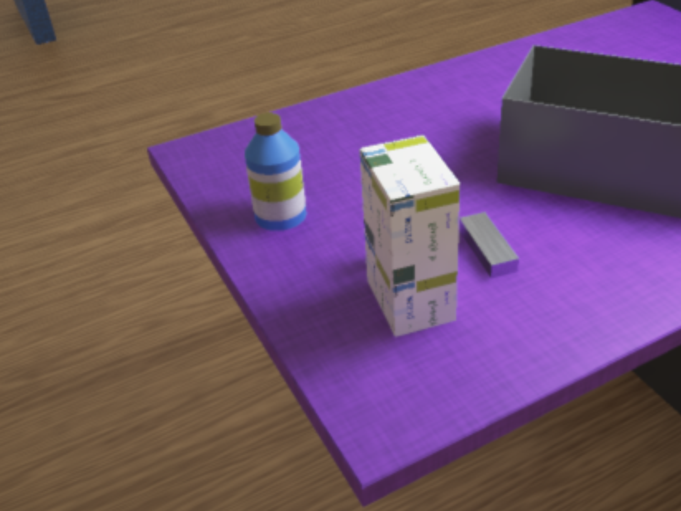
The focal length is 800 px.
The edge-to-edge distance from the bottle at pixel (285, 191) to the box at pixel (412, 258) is 13.6 centimeters.
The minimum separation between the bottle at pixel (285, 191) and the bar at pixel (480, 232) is 18.8 centimeters.
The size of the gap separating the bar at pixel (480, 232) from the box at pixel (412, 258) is 6.1 centimeters.
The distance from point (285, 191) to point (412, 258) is 23.3 centimeters.
